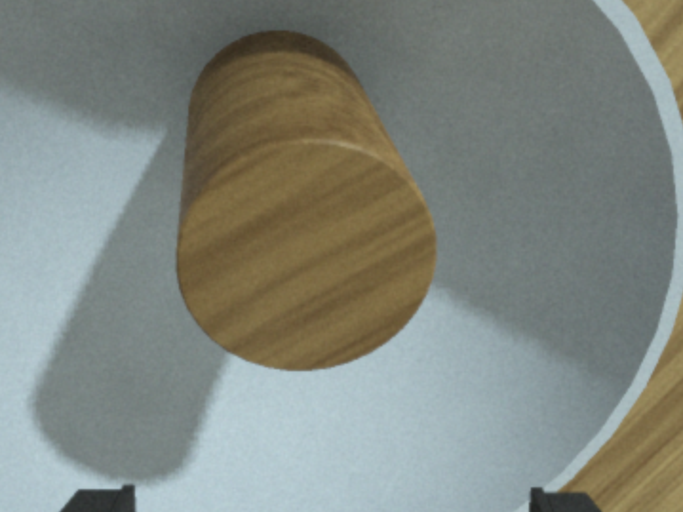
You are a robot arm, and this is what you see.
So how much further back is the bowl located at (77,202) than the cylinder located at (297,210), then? By about 5.9 centimetres.
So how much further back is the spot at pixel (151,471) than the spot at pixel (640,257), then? By about 2.4 centimetres.
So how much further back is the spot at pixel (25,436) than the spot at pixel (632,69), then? By about 3.3 centimetres.
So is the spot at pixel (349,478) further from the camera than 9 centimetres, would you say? Yes.
